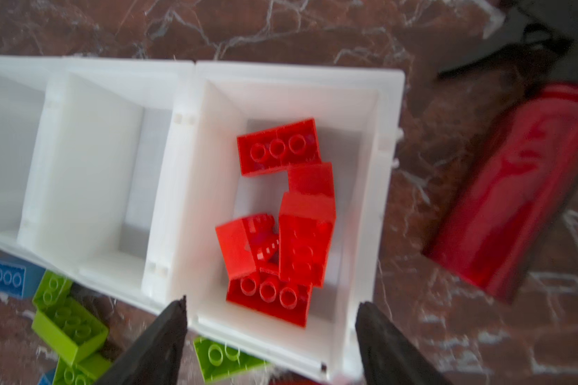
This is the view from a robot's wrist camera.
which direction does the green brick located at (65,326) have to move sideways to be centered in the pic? right
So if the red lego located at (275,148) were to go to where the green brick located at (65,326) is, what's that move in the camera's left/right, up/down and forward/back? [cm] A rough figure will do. left: 21cm; down: 16cm; forward: 4cm
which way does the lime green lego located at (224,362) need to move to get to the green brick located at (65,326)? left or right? left
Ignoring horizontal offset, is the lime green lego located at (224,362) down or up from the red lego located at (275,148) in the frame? down
